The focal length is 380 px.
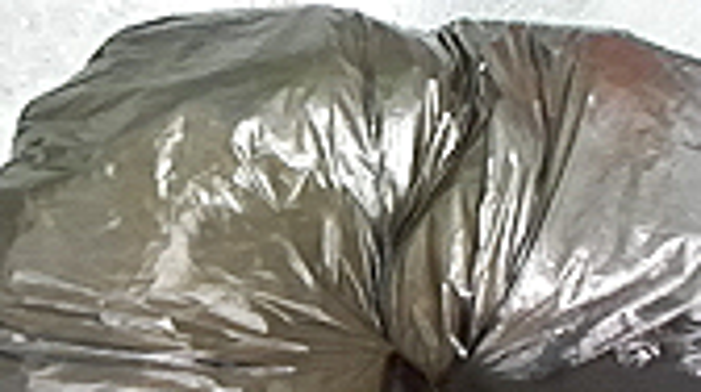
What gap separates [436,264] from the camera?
0.388 feet

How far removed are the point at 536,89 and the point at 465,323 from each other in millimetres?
81

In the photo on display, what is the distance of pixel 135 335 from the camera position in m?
0.13

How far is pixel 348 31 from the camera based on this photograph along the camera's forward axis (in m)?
0.14

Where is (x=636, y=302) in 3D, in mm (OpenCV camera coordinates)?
(88, 33, 116)

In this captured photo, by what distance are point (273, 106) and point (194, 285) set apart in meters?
0.06

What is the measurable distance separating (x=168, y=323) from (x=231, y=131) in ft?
0.22

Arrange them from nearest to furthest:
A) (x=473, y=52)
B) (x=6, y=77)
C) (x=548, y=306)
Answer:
(x=548, y=306) < (x=473, y=52) < (x=6, y=77)

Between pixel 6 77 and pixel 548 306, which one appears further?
pixel 6 77

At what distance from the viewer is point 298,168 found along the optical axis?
120mm

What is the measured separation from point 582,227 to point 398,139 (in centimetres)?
6.2

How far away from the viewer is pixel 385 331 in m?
0.12

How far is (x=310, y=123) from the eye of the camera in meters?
0.12

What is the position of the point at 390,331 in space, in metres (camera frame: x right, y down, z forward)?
(0.013, 0.044, 0.124)

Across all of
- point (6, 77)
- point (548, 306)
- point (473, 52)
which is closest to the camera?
point (548, 306)

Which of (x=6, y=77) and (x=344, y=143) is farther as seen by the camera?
(x=6, y=77)

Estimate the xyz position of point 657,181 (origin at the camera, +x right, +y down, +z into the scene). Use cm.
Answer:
(9.5, -0.5, 11.7)

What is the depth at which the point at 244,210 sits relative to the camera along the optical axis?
12.2 cm

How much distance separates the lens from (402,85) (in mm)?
126

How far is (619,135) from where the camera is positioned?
0.12m

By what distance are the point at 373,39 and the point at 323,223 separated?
0.07 metres

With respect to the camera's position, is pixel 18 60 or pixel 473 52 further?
pixel 18 60
